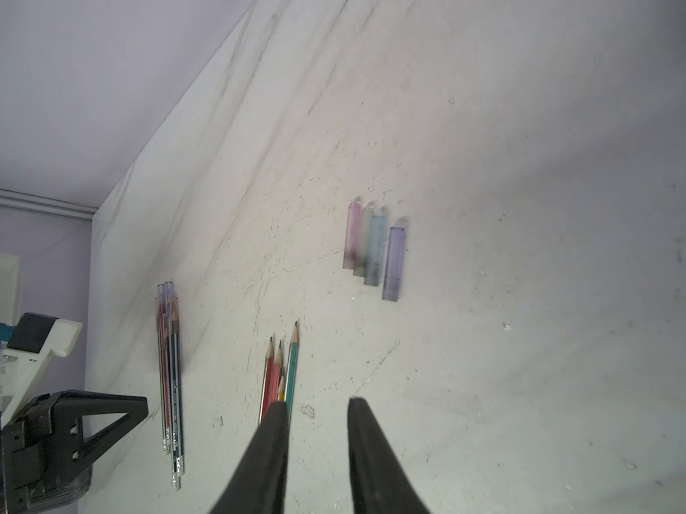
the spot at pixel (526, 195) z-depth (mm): 166
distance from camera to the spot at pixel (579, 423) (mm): 146
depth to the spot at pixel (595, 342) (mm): 146
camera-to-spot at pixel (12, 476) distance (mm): 214
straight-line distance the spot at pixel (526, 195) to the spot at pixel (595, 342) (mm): 72
